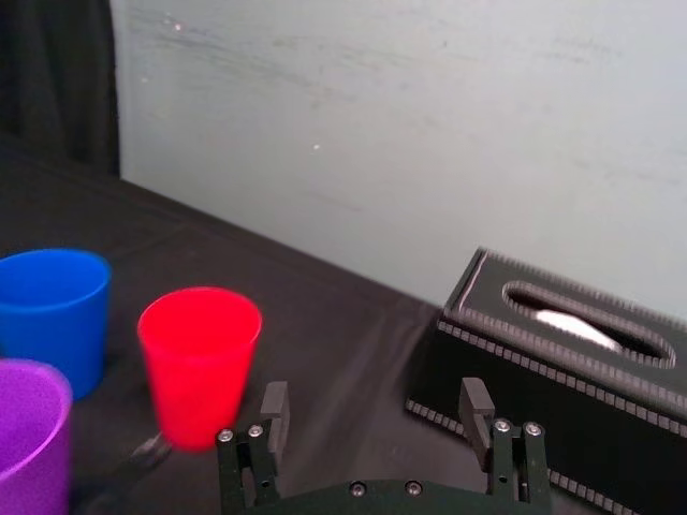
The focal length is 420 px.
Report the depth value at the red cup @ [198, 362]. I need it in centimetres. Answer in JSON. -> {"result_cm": 21}
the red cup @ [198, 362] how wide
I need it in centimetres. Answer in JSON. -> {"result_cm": 6}
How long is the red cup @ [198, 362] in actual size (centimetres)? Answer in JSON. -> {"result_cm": 9}
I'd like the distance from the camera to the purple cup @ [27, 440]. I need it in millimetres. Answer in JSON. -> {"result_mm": 203}
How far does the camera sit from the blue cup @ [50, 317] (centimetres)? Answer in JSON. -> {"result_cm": 22}
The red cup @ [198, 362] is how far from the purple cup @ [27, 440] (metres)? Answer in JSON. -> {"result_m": 0.09}
